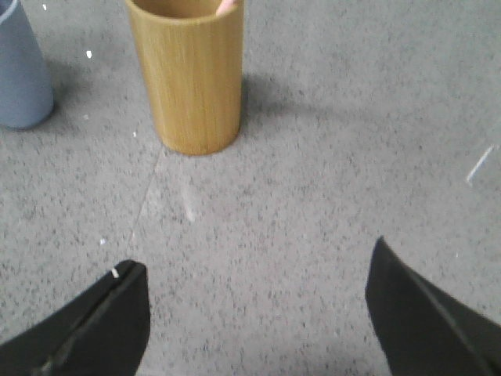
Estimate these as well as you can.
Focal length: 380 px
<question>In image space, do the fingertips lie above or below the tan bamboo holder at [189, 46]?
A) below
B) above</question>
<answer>A) below</answer>
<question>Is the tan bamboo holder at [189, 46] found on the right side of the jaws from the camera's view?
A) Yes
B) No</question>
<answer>B) No</answer>
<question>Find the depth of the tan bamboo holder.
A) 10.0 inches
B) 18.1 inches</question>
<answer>A) 10.0 inches</answer>
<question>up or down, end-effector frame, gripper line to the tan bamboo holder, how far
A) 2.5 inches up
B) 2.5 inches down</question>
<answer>A) 2.5 inches up</answer>
